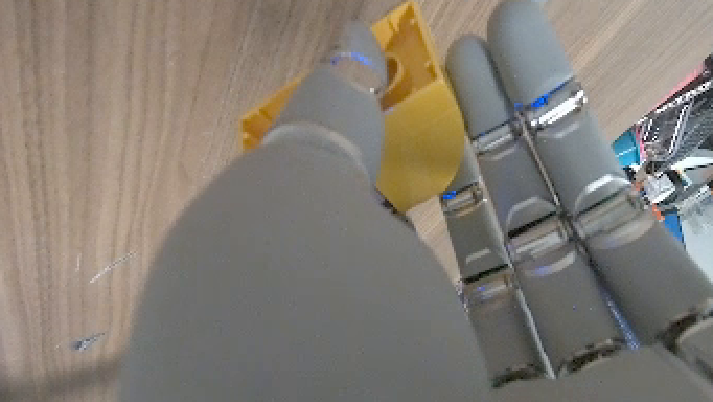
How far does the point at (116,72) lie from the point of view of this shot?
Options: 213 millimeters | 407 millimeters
213 millimeters
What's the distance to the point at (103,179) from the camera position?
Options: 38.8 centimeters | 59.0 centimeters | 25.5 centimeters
25.5 centimeters
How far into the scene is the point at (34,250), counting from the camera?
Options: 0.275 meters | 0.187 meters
0.275 meters
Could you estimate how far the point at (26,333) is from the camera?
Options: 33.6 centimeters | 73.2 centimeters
33.6 centimeters
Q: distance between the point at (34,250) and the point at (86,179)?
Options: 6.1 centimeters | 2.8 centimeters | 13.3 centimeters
6.1 centimeters
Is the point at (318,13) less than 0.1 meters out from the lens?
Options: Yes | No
No
